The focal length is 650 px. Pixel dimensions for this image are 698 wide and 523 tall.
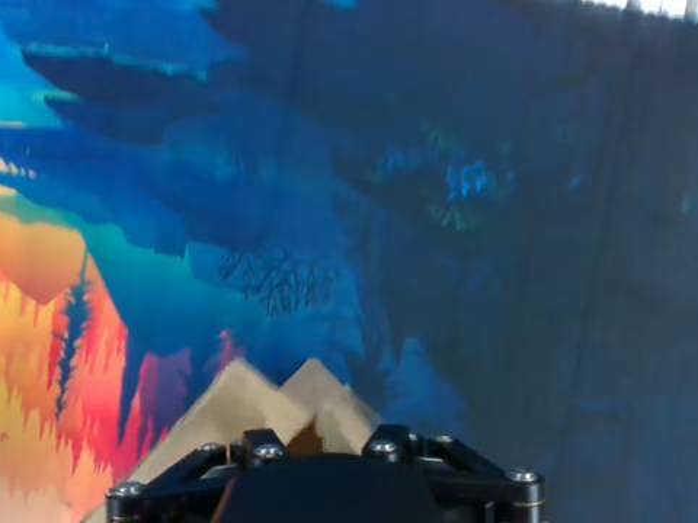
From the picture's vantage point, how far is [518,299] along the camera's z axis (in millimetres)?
447

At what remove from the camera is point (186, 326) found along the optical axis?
426 millimetres

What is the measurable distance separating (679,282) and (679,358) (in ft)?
0.170

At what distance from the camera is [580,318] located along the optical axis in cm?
45.1

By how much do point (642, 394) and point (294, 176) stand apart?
0.279 metres

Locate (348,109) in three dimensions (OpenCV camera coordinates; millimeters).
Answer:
(-1, -100, 434)

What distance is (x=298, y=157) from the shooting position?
431mm

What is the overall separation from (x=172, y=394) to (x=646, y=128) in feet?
1.193

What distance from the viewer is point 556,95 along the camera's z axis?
44.7 centimetres

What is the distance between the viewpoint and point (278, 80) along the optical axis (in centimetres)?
43.0

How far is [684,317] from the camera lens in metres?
0.458

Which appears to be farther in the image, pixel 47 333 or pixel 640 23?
pixel 640 23

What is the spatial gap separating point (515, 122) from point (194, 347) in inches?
10.25

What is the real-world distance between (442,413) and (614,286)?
0.145 metres

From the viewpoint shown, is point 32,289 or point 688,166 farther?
point 688,166

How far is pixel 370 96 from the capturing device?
1.429ft

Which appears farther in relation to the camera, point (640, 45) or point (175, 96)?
point (640, 45)

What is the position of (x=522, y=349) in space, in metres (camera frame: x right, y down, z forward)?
(0.117, 0.060, 0.448)

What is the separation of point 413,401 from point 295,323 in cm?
9.5

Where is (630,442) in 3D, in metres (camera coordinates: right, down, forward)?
(0.192, 0.124, 0.456)

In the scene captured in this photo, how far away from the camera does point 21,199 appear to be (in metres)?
0.415
